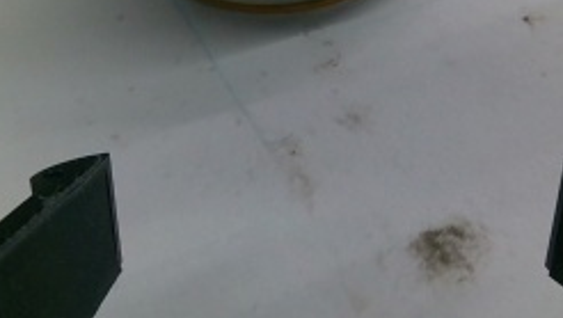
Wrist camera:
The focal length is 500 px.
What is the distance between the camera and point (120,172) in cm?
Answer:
Around 22.9 cm.
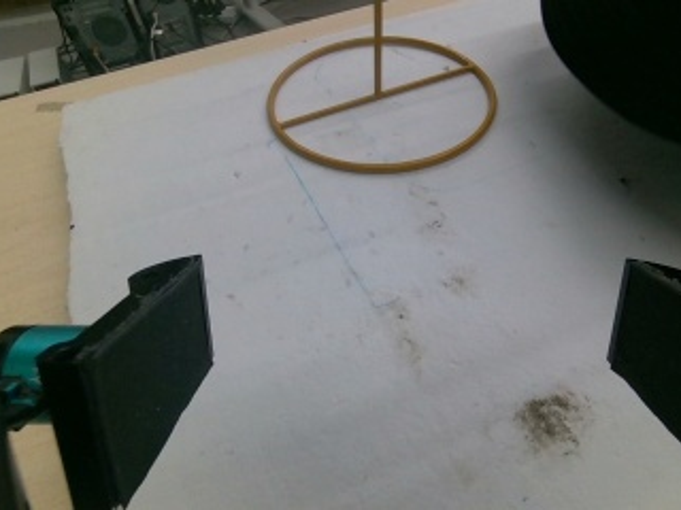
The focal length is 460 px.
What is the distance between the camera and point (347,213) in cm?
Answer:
Around 26.7 cm.
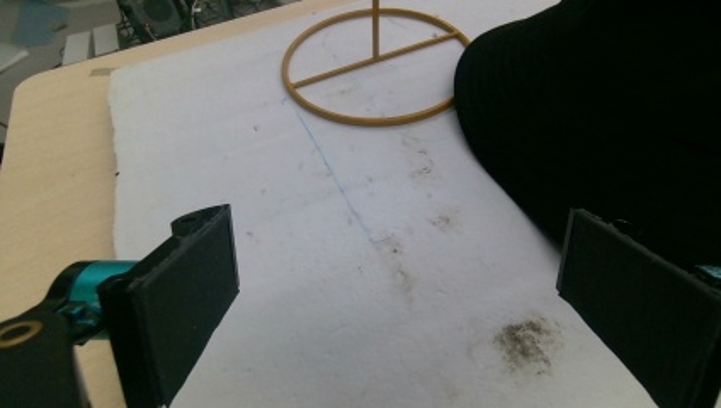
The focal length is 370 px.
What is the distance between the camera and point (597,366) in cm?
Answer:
Around 16.7 cm.
